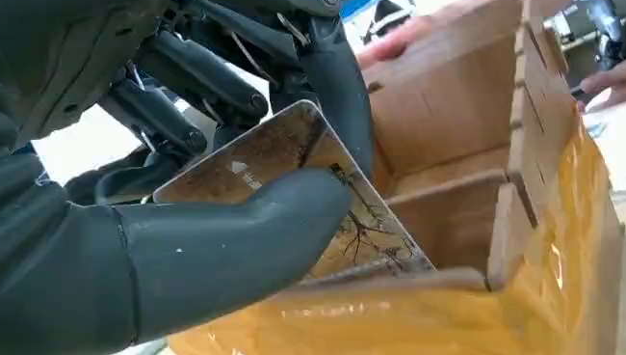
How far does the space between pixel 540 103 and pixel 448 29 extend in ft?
0.262

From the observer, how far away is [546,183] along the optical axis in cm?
12.6

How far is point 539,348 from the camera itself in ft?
0.294

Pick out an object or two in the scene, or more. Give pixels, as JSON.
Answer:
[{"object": "card", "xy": [279, 154]}]

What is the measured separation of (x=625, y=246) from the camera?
0.185m

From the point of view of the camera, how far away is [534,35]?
170mm

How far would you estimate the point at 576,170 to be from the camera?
0.493ft

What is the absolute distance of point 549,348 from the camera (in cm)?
8.9

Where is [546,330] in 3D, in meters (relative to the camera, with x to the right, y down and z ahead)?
(0.052, 0.034, 0.089)

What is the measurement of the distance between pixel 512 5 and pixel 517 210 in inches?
4.89

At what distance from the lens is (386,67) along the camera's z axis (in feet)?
0.766

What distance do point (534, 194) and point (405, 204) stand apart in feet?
0.129

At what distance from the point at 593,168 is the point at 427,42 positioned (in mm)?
100

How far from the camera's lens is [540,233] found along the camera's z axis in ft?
0.365

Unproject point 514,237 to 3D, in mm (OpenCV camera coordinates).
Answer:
(49, 15, 98)
